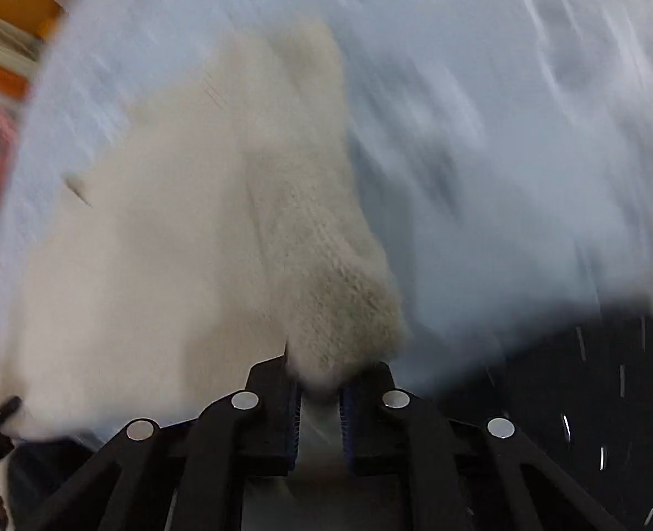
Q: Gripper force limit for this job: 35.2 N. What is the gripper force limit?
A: The gripper force limit is 35.2 N.
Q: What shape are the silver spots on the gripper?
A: They are round.
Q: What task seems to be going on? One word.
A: Grasping
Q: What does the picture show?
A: A black two-fingered gripper is at a cream fuzzy fabric item lying on a pale, shiny surface, with a dark area flecked with white at the right.
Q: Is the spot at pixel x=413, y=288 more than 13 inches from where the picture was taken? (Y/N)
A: N.
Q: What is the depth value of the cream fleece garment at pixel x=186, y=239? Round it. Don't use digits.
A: Eight inches.
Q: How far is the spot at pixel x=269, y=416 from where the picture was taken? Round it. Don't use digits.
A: Three inches.
